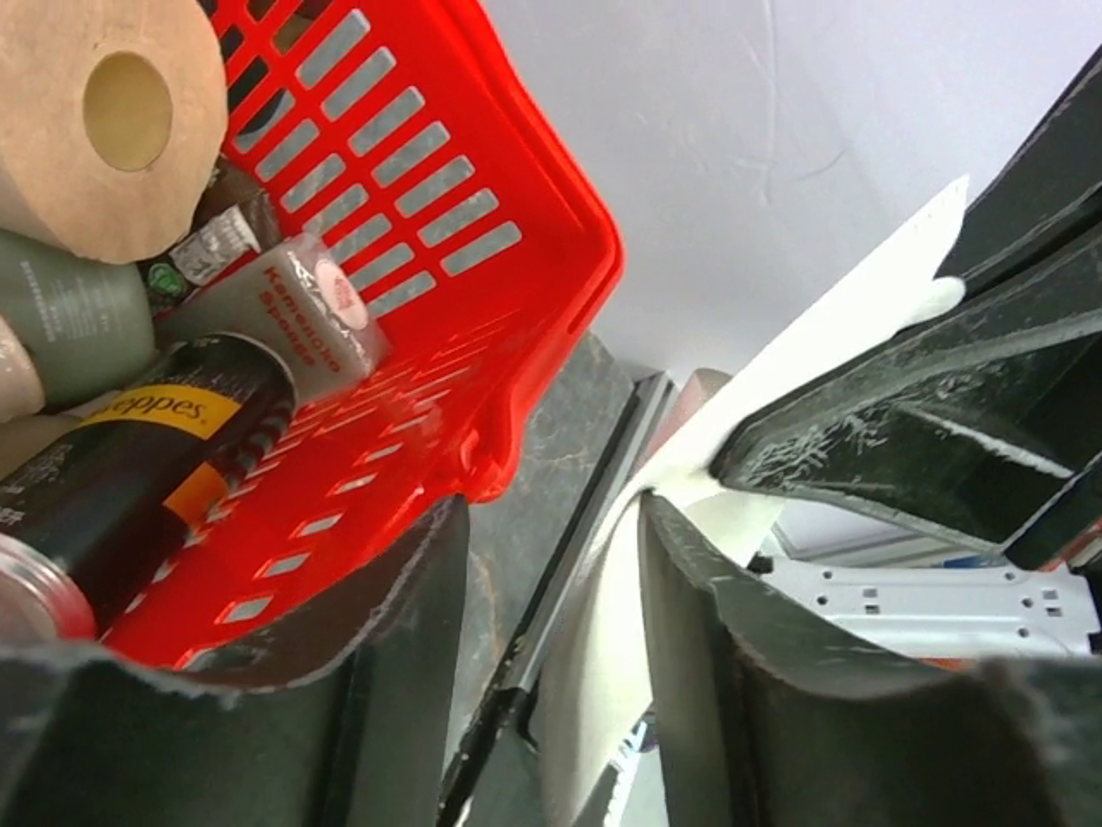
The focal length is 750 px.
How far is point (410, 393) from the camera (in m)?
0.281
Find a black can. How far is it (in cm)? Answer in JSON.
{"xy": [54, 547], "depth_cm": 21.6}
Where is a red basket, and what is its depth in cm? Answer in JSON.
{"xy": [439, 190], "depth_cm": 31.6}
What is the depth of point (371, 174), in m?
0.314
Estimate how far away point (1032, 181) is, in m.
0.148
